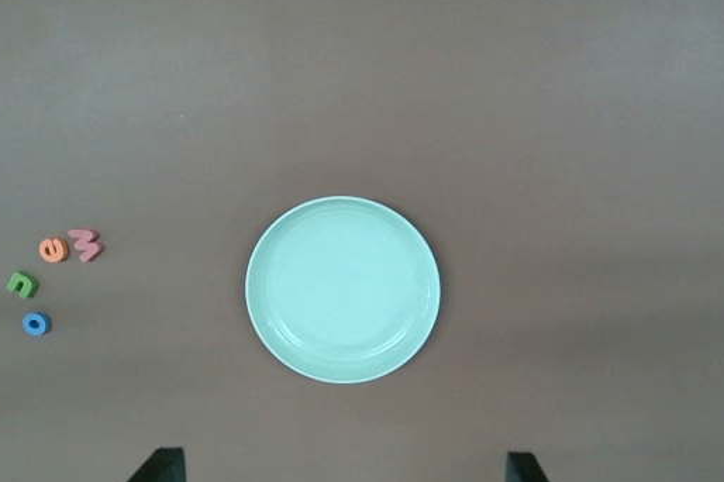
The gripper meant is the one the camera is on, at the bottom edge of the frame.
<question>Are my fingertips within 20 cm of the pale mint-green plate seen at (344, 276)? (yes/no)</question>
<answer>No.</answer>
